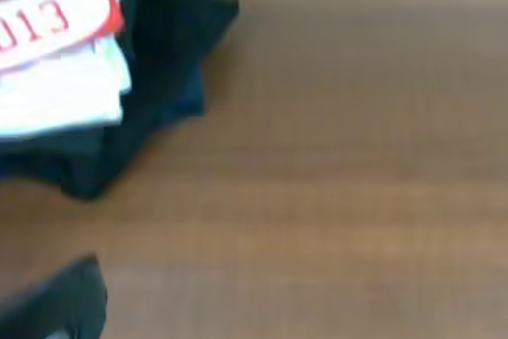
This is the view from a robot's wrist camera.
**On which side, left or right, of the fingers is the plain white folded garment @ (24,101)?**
Left.

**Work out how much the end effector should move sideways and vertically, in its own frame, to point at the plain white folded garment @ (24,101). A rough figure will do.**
Left: 24 cm and down: 7 cm.

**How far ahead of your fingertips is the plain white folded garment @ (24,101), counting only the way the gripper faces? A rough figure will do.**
About 25 cm.

